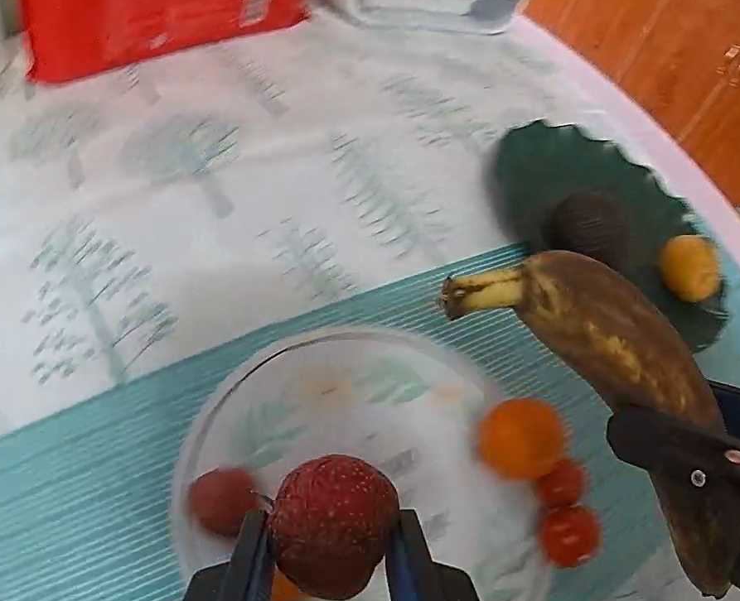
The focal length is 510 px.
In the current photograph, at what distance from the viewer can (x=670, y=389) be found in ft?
0.461

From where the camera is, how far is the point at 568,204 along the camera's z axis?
330mm

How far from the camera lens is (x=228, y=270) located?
11.62 inches

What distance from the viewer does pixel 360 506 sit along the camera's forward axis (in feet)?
0.334

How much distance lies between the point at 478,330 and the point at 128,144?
0.933 feet

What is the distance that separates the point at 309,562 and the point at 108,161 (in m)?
0.334

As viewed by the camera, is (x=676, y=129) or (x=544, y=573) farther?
(x=676, y=129)

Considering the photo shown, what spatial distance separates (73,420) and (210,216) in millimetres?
155

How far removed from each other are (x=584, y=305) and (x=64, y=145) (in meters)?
0.372

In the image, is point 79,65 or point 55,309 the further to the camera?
point 79,65

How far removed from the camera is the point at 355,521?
0.100 metres

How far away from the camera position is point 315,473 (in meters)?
0.107

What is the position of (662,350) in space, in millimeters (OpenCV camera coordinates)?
(93, 12, 143)

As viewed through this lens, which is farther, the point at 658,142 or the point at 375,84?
the point at 658,142

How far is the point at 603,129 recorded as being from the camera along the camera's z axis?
0.532 m

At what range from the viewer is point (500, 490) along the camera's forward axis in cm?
25.6

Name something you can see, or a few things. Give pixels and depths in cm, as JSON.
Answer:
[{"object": "banana", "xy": [632, 368], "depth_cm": 14.3}, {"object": "white leaf-patterned plate", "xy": [359, 377], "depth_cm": 27.4}, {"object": "dark red strawberry", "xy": [331, 526], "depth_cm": 9.8}]

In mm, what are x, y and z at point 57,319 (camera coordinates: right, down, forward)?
(-176, 4, 251)
